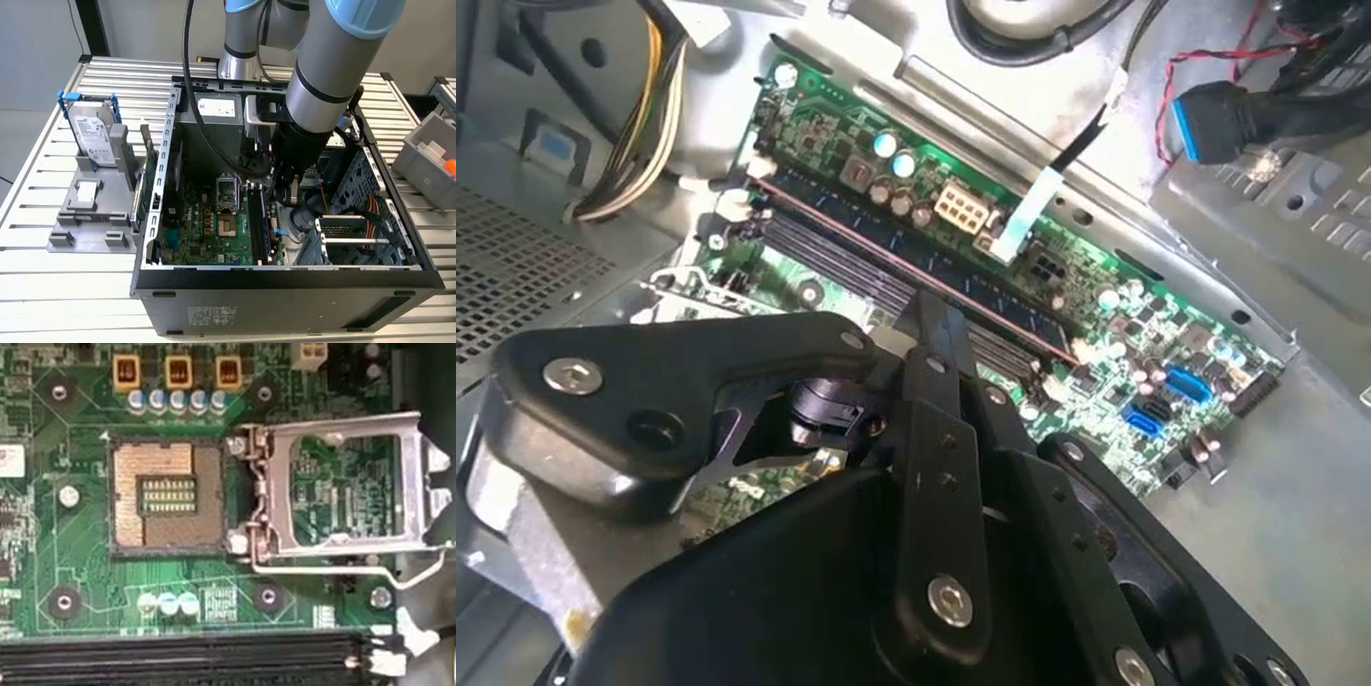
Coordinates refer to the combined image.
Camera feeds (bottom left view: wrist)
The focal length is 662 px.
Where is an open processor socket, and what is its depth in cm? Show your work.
Location: (169, 496)
Opposite edges: (167, 440), (167, 554)
Apparent span = 554 - 440 = 114 px
True span ≈ 4.1 cm
Depth = focal length · true span / apparent span = 662 · 4.1 / 114 = 23.8 cm
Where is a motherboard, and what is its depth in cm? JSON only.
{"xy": [57, 502], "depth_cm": 23.7}
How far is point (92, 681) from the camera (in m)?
0.235
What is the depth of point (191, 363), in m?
0.239
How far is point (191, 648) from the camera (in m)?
0.238
